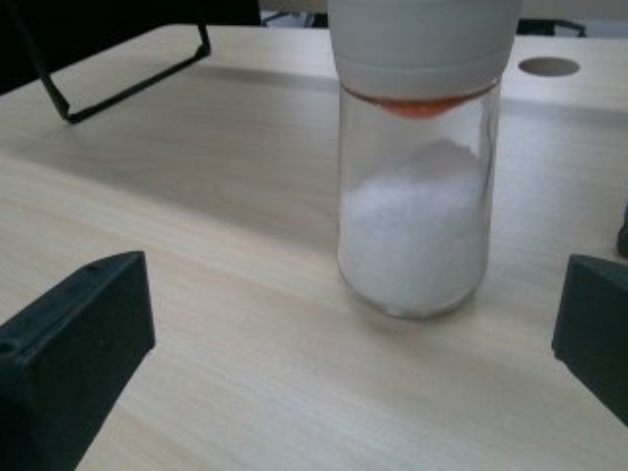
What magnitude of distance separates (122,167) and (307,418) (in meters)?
0.257

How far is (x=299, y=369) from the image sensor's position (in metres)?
0.187

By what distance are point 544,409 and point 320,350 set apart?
0.092 metres

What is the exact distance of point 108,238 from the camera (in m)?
0.270

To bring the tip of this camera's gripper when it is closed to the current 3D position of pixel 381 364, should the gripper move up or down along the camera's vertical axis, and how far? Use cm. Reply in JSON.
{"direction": "down", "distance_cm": 4.9}

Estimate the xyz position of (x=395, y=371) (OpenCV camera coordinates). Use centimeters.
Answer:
(3.5, 5.8, 18.2)

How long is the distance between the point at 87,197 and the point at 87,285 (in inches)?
10.55

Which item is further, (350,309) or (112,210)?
(112,210)

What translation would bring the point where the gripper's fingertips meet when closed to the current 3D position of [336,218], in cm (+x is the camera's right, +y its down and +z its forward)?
(0.6, -1.7, 15.3)

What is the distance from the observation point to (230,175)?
314mm

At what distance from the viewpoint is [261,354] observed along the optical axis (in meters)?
0.196

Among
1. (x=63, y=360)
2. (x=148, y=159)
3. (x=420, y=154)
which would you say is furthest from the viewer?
(x=148, y=159)

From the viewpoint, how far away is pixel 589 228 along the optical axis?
234 millimetres

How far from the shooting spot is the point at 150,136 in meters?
0.375

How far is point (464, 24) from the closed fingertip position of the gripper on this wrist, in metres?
0.080

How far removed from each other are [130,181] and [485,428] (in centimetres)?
28.3

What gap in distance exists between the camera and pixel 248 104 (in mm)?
406

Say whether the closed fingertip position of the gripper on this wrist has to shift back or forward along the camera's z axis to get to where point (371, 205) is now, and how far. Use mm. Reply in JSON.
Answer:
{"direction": "forward", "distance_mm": 63}

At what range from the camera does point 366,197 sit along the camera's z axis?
0.575 ft

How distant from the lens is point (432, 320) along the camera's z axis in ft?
0.653

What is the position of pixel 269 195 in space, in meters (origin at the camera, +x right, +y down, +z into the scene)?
(-0.030, -0.027, 0.289)

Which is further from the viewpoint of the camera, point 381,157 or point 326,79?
point 326,79

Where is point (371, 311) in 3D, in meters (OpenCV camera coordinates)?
(0.028, 0.037, 0.207)

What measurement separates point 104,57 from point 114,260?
59.2cm

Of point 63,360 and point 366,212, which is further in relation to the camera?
point 366,212

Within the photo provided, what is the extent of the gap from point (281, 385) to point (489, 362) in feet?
0.292

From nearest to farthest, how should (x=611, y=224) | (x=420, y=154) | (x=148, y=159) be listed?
(x=420, y=154)
(x=611, y=224)
(x=148, y=159)
